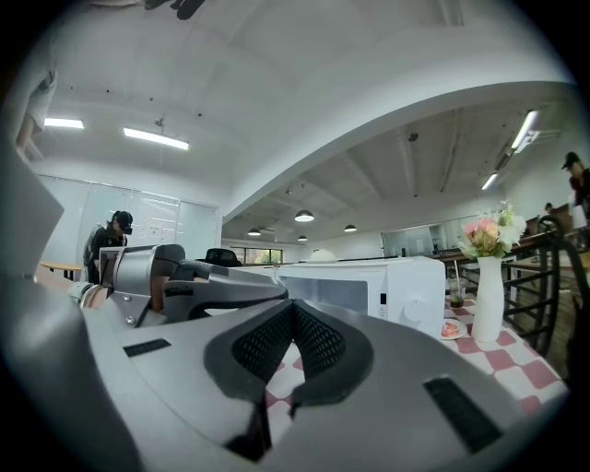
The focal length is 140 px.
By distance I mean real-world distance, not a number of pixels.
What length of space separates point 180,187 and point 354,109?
3785mm

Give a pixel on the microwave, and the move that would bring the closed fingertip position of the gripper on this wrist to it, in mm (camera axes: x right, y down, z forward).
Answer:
[369,282], offset (161, 50, 157)

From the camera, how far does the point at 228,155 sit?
2.902 m

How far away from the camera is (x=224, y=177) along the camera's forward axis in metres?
3.444

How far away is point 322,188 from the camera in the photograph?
389.4 cm

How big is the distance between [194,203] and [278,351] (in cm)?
385.8

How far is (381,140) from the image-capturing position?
2.171m

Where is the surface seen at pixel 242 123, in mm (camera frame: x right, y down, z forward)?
(-1043, -2186, 2231)

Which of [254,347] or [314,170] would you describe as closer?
[254,347]

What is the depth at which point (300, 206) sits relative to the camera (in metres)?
4.916

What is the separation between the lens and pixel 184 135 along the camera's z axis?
7.224ft

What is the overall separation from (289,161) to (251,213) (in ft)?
12.214

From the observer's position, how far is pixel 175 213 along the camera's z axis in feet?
8.688

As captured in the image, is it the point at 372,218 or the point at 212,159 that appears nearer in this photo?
the point at 212,159

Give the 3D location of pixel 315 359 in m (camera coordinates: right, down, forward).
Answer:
(0.013, 0.082, 0.072)

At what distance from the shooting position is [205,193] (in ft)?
10.232

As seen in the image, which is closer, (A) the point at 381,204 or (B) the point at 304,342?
(B) the point at 304,342

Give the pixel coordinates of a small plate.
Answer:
(451, 329)

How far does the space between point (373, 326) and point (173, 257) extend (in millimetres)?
162
